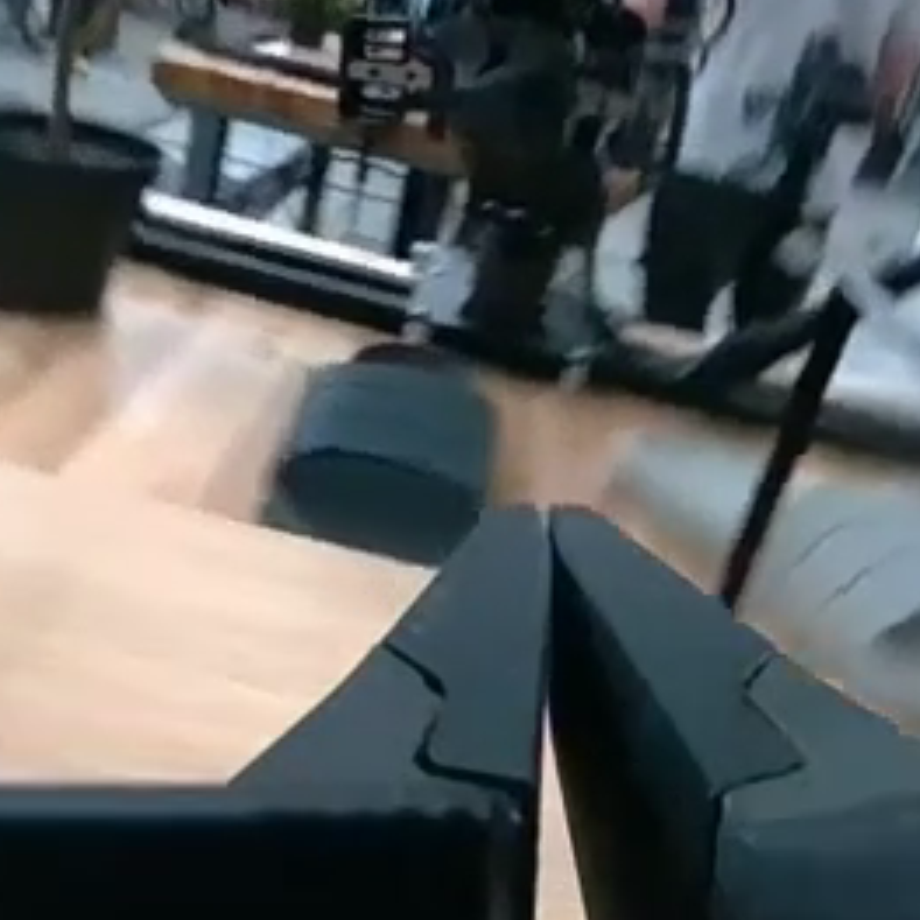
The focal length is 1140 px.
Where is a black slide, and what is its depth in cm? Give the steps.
Pixel: (393, 432)
Endpoints: (292, 423), (488, 475)
Size in pixels = sqrt((488 - 292)**2 + (475 - 423)**2) = 203 px
Physical size ~ 9.2 cm
Distance from the camera = focal length * physical size / size in pixels = 1140 * 9.2 / 203 = 51.7 cm
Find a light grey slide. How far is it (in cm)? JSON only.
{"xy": [883, 596], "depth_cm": 49.7}
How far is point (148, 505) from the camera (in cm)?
40.2
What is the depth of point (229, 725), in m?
0.305
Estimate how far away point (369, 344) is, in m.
0.759
